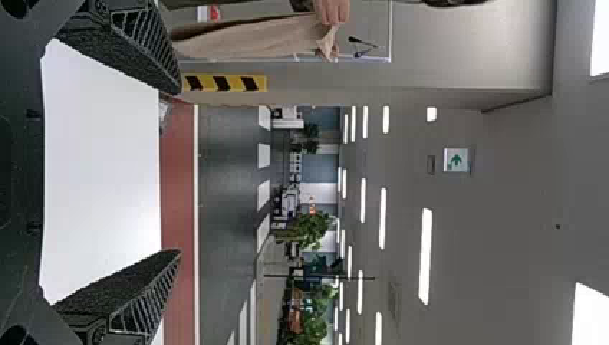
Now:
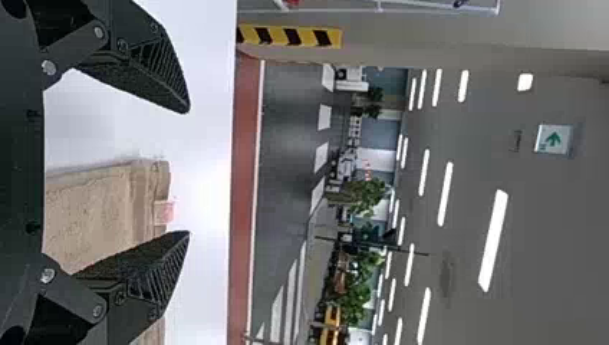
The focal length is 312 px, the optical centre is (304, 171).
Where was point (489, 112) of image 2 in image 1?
[408, 141]
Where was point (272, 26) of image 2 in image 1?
[202, 74]
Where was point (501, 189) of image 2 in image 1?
[427, 207]
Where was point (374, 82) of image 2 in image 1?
[309, 120]
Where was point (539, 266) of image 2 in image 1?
[463, 273]
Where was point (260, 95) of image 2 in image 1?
[196, 139]
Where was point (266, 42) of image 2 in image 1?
[197, 89]
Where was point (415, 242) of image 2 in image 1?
[363, 268]
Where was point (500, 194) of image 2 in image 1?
[426, 213]
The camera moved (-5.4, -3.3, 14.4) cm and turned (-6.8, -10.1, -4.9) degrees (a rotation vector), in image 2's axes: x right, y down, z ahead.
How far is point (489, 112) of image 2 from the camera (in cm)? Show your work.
Same point in image 1: (408, 141)
Lens distortion: small
Corrected for the turn = (408, 141) rotated by (6.8, 10.1, 4.9) degrees = (480, 111)
Disparity in x = 480 - 489 = -9 px, too small to triangulate
Depth by eye ≈ 440.5 cm
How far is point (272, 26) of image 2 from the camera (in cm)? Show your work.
Same point in image 1: (202, 74)
Lens distortion: small
Corrected for the turn = (202, 74) rotated by (6.8, 10.1, 4.9) degrees = (267, 30)
Disparity in x = 267 - 272 = -5 px, too small to triangulate
Depth by eye ≈ 191.1 cm
